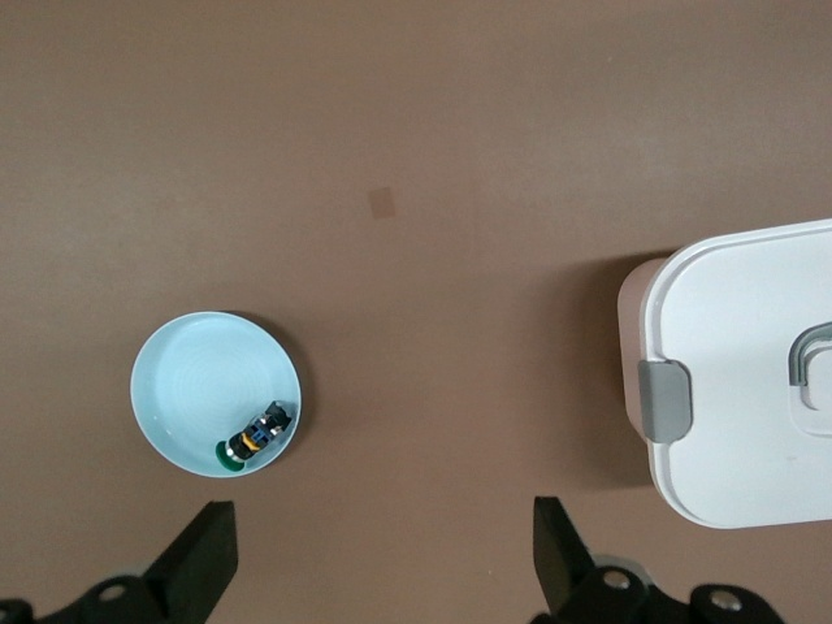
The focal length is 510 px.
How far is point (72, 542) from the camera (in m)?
0.59
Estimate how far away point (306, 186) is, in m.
0.52
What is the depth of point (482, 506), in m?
0.57
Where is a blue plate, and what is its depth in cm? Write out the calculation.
Location: (170, 376)
Endpoints: (130, 395), (302, 395)
Size in the image = 302 - 130 = 172 px
Real size ≈ 18.8 cm
Distance from the camera = focal length * real size / size in the image = 510 * 18.8 / 172 = 55.7 cm
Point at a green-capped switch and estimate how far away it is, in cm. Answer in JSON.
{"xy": [254, 436], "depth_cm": 52.3}
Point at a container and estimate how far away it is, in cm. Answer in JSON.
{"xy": [742, 390], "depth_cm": 38.1}
